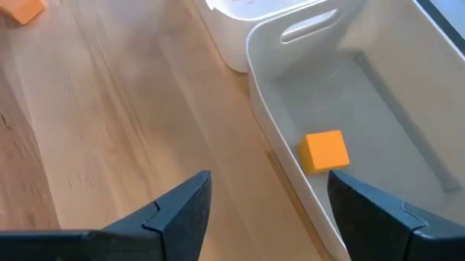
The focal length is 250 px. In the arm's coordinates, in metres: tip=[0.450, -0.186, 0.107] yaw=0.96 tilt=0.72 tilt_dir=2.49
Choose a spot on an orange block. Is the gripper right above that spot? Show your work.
Orange block: at (20, 14)
Where the gripper would land: (255, 205)
Gap right in the picture ≈ -0.241 m
Gap up in the picture ≈ 0.183 m
Picture right, in the arm's axes = (cos(yaw), sin(yaw)) = (cos(0.96), sin(0.96)) = (0.574, 0.819)
Picture up, in the arm's axes = (-sin(yaw), cos(yaw)) = (-0.819, 0.574)
Move = gap right × picture right + gap up × picture up = -0.241 × (0.574, 0.819) + 0.183 × (-0.819, 0.574) = (-0.288, -0.092) m
New position = tip + move = (0.450, -0.186) + (-0.288, -0.092) = (0.162, -0.278) m
Length of the move = √((-0.288)² + (-0.092)²) = 0.302 m
Lined up (within 0.02 m)? 0.302 ≥ 0.02, so no
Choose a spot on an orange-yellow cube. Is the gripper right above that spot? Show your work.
Orange-yellow cube: at (323, 153)
Where the gripper would land: (255, 205)
Gap right in the picture ≈ 0.053 m
Gap up in the picture ≈ 0.038 m
Picture right, in the arm's axes = (cos(yaw), sin(yaw)) = (cos(0.96), sin(0.96)) = (0.574, 0.819)
Picture up, in the arm's axes = (-sin(yaw), cos(yaw)) = (-0.819, 0.574)
Move = gap right × picture right + gap up × picture up = 0.053 × (0.574, 0.819) + 0.038 × (-0.819, 0.574) = (-0.001, 0.065) m
New position = tip + move = (0.450, -0.186) + (-0.001, 0.065) = (0.449, -0.121) m
Length of the move = √((-0.001)² + 0.065²) = 0.065 m
Lined up (within 0.02 m)? 0.065 ≥ 0.02, so no
